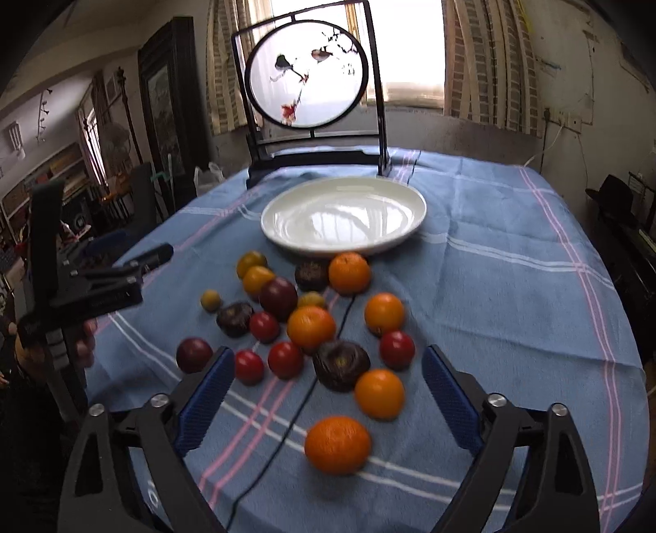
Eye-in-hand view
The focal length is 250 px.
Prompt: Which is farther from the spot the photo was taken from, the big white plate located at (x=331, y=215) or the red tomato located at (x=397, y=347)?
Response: The big white plate.

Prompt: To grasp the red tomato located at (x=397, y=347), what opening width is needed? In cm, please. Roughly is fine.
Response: About 3 cm.

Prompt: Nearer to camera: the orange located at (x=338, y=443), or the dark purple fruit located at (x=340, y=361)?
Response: The orange.

